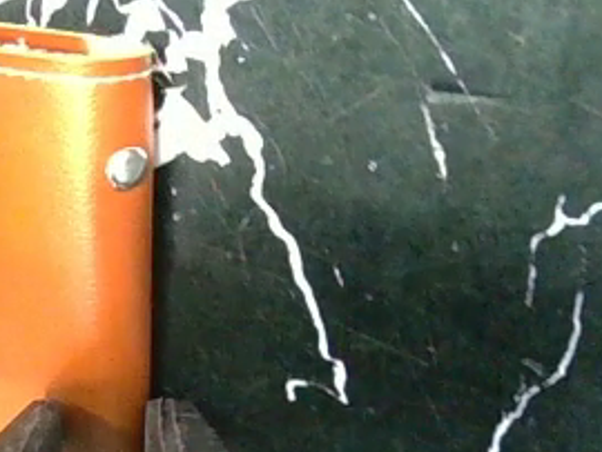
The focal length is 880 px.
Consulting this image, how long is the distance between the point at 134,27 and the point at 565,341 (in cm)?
7.4

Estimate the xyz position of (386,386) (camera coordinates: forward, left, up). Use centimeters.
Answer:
(13.0, -1.2, -2.3)

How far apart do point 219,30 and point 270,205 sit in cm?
2.6

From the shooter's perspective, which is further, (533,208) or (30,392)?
(30,392)

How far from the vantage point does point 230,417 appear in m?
0.144

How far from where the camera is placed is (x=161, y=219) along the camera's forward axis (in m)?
0.138

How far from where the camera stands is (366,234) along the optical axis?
0.124m

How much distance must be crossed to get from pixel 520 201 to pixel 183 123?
0.049 m

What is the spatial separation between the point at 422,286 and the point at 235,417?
0.041 meters

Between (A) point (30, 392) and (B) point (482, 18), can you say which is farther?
(A) point (30, 392)

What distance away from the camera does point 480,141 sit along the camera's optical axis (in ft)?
0.376

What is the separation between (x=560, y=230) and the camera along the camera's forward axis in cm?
11.4

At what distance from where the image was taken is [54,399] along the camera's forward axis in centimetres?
14.0

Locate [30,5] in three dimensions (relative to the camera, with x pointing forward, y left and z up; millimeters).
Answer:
(136, 42, 35)

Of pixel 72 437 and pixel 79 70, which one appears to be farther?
pixel 72 437

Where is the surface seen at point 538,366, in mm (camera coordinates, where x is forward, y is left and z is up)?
(120, -31, -19)

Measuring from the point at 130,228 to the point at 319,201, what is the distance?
2.9 centimetres

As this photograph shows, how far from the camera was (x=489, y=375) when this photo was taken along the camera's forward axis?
12.3 centimetres

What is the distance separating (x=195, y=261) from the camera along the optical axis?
0.137 m

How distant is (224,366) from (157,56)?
0.050 m

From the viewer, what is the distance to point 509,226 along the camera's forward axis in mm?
116
